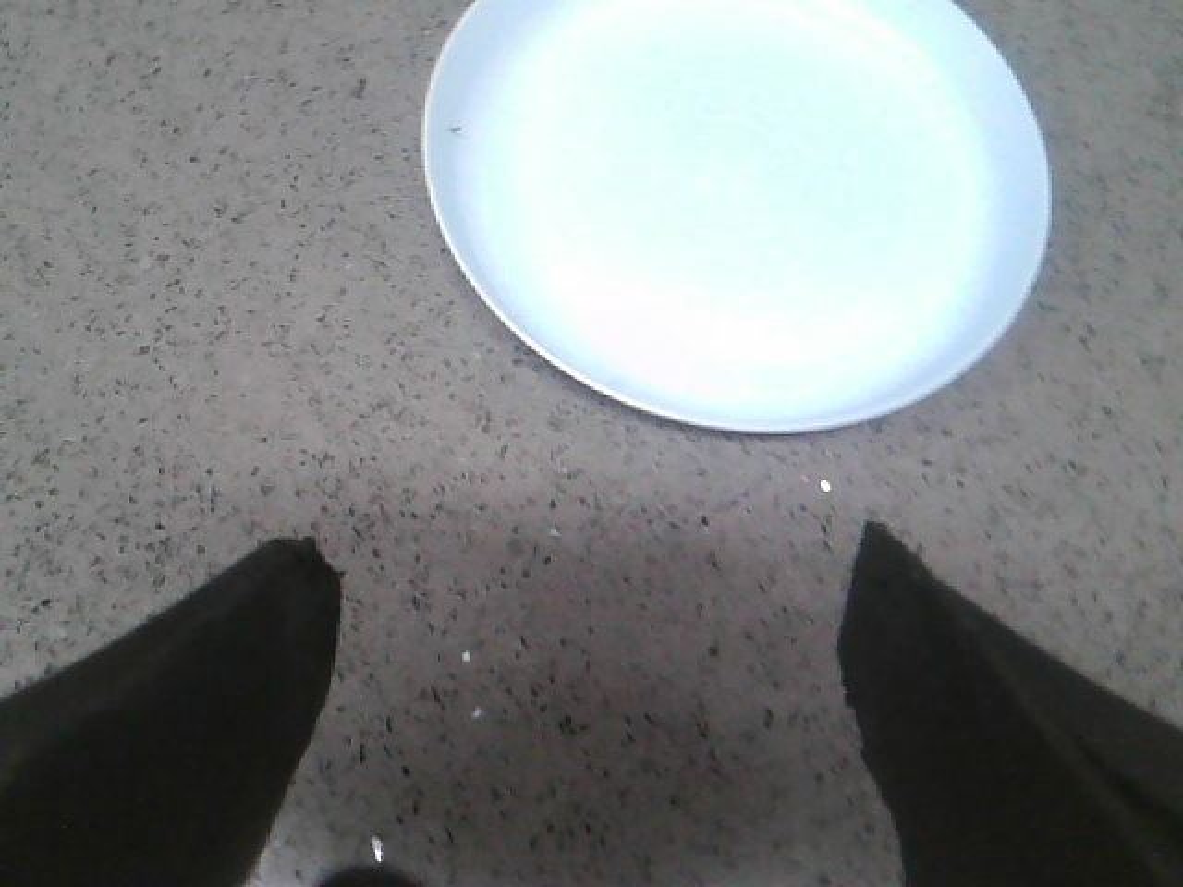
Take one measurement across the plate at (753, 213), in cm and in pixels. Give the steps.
Real span ≈ 17.8 cm
Opposite edges: (437, 216), (1048, 216)
Span in the image = 1048 − 437 = 611 px
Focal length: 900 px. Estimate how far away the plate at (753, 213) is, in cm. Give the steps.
Depth = focal length × real span / span in the image = 900 × 17.8 / 611 = 26.2 cm
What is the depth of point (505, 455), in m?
0.250
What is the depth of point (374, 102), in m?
0.298
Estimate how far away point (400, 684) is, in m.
0.225
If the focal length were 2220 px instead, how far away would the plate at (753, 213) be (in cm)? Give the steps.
Depth = focal length × real span / span in the image = 2220 × 17.8 / 611 = 64.7 cm
